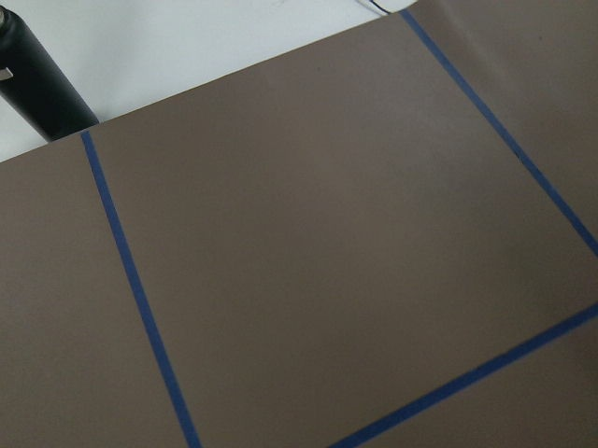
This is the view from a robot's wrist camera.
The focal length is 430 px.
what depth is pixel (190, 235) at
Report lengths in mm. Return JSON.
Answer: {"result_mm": 427}
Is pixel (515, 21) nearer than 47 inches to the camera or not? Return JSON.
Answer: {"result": true}
